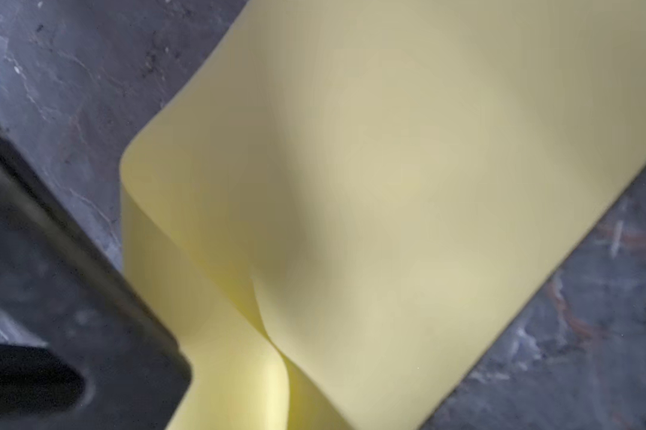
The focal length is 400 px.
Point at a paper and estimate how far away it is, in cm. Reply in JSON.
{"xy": [439, 91], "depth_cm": 9.1}
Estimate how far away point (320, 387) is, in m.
0.10
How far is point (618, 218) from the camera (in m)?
0.08
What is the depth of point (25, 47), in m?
0.14
